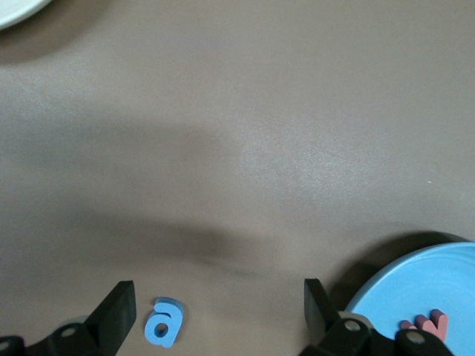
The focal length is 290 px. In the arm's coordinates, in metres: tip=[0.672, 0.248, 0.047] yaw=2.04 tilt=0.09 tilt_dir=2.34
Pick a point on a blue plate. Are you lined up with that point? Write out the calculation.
Blue plate: at (433, 278)
Going straight down, the gripper lands at: (217, 253)
Gap right in the image ~ 0.169 m
Gap up in the image ~ -0.026 m
Image right, in the arm's axes = (cos(yaw), sin(yaw)) = (cos(2.04), sin(2.04)) = (-0.452, 0.892)
Image up, in the arm's axes = (-sin(yaw), cos(yaw)) = (-0.892, -0.452)
Move = gap right * image right + gap up * image up = 0.169 * (-0.452, 0.892) + (-0.026) * (-0.892, -0.452) = (-0.053, 0.163) m
Target = tip + move = (0.672, 0.248) + (-0.053, 0.163) = (0.619, 0.411) m
Length of the move = sqrt((-0.053)**2 + 0.163**2) = 0.171 m
Lined up (within 0.02 m)? 0.171 >= 0.02, so no
